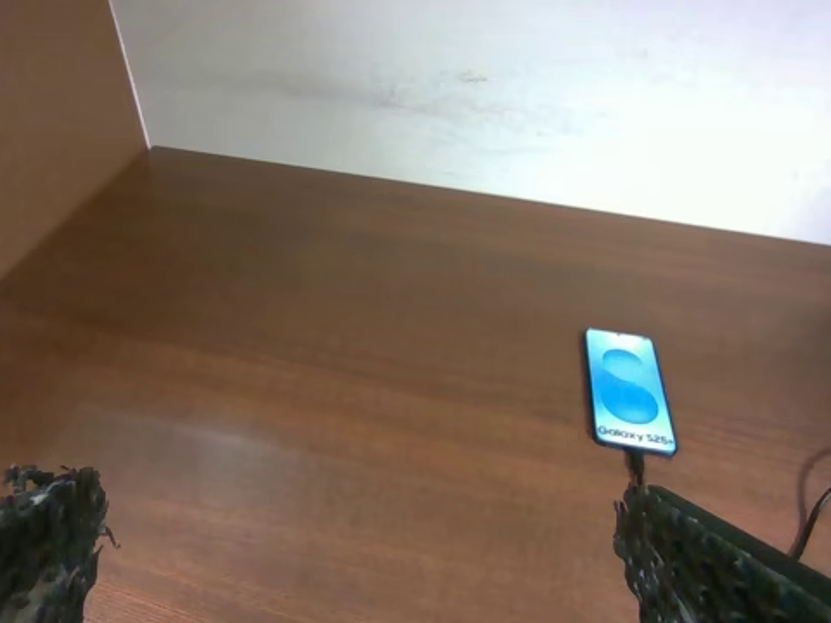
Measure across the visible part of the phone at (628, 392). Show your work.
Actual span ≈ 7.6 cm
Opposite edges: (592, 396), (663, 389)
Apparent span = sqrt((663 - 592)^2 + (396 - 389)^2) = 71 px
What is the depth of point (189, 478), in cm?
48.7
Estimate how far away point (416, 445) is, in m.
0.524
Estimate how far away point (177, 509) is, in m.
0.466
